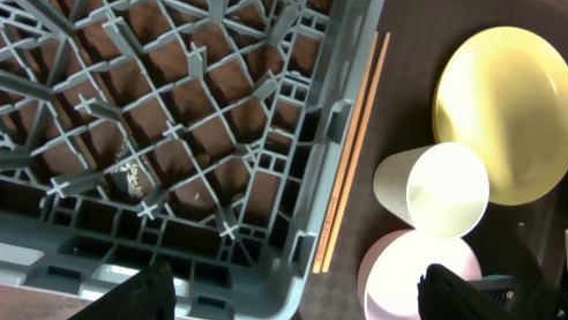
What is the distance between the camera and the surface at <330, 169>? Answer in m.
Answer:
Around 0.257 m
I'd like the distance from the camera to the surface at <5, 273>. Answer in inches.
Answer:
Around 8.6 in
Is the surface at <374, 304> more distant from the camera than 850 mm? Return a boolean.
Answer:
False
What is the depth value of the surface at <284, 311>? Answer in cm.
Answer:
Around 25.3 cm
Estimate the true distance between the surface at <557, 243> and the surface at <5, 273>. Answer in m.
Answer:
Around 0.512 m
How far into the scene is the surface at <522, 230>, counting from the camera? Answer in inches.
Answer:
Around 16.0 in
